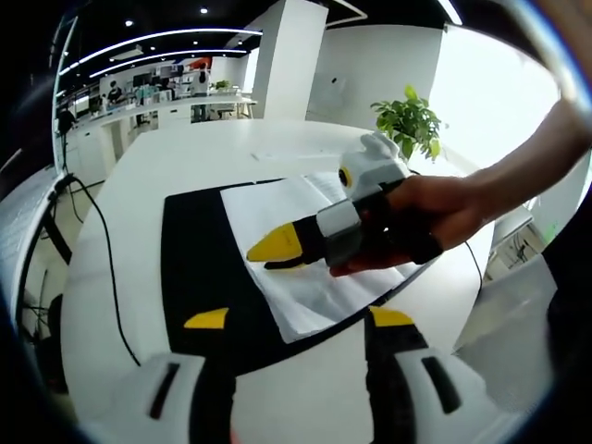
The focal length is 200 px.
What's the camera-distance offset of point x=258, y=75 beyond point x=339, y=247? Measure in feet.

about 7.0 feet

How far would I have to move to get from point x=334, y=175 to point x=199, y=82 in a straight line? Measure in feet.

about 14.7 feet

How far is point x=199, y=82 from where the picture was taken? Measure in feet.

about 9.9 feet

